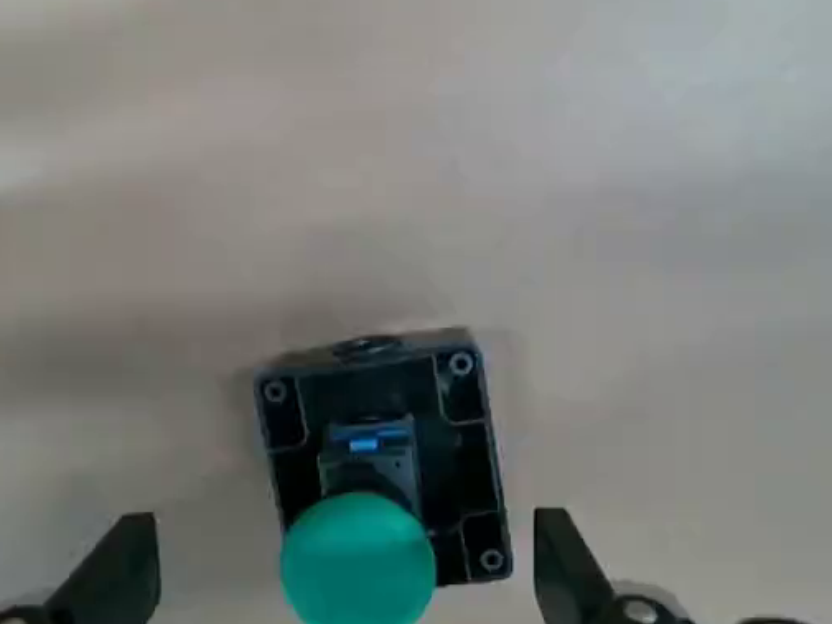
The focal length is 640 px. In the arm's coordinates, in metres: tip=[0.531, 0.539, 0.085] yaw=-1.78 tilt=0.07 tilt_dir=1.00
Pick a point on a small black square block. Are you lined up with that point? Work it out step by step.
Small black square block: pixel (384, 447)
Where the gripper would land: (358, 493)
Error right in the picture ≈ 0.005 m
Error up in the picture ≈ 0.004 m
Picture right, in the arm's axes = (cos(yaw), sin(yaw)) = (cos(-1.78), sin(-1.78)) = (-0.208, -0.978)
Picture up, in the arm's axes = (-sin(yaw), cos(yaw)) = (0.978, -0.208)
Move = error right * picture right + error up * picture up = 0.005 * (-0.208, -0.978) + 0.004 * (0.978, -0.208) = (0.003, -0.006) m
New position = tip + move = (0.531, 0.539) + (0.003, -0.006) = (0.534, 0.533) m
Distance to move = sqrt(0.003^2 + (-0.006)^2) = 0.007 m
Lined up (within 0.02 m)? 0.007 < 0.02, so yes
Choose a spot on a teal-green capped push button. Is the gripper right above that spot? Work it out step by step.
Teal-green capped push button: pixel (358, 565)
Where the gripper would land: (358, 493)
Error right in the picture ≈ 0.000 m
Error up in the picture ≈ -0.016 m
Picture right, in the arm's axes = (cos(yaw), sin(yaw)) = (cos(-1.78), sin(-1.78)) = (-0.208, -0.978)
Picture up, in the arm's axes = (-sin(yaw), cos(yaw)) = (0.978, -0.208)
Move = error right * picture right + error up * picture up = 0.000 * (-0.208, -0.978) + (-0.016) * (0.978, -0.208) = (-0.016, 0.003) m
New position = tip + move = (0.531, 0.539) + (-0.016, 0.003) = (0.515, 0.542) m
Distance to move = sqrt((-0.016)^2 + 0.003^2) = 0.016 m
Lined up (within 0.02 m)? 0.016 < 0.02, so yes
